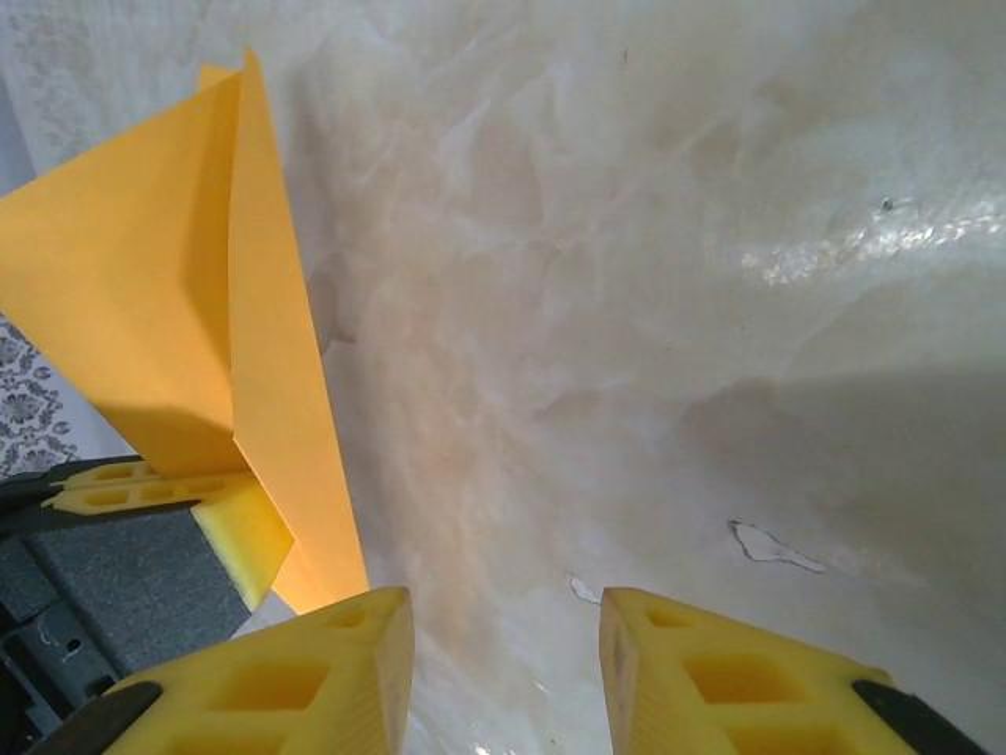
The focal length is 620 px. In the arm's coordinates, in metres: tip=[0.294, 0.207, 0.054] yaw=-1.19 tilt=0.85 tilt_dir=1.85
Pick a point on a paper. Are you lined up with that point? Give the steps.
Paper: at (222, 362)
Going straight down, the gripper lands at: (677, 508)
Offset right in the picture ≈ -0.109 m
Offset up in the picture ≈ 0.013 m
Picture right, in the arm's axes = (cos(yaw), sin(yaw)) = (cos(-1.19), sin(-1.19)) = (0.372, -0.928)
Picture up, in the arm's axes = (-sin(yaw), cos(yaw)) = (0.928, 0.372)
Move = offset right × picture right + offset up × picture up = -0.109 × (0.372, -0.928) + 0.013 × (0.928, 0.372) = (-0.028, 0.106) m
Goal = tip + move = (0.294, 0.207) + (-0.028, 0.106) = (0.266, 0.313) m
Length of the move = √((-0.028)² + 0.106²) = 0.110 m
Lined up (within 0.02 m)? 0.110 ≥ 0.02, so no
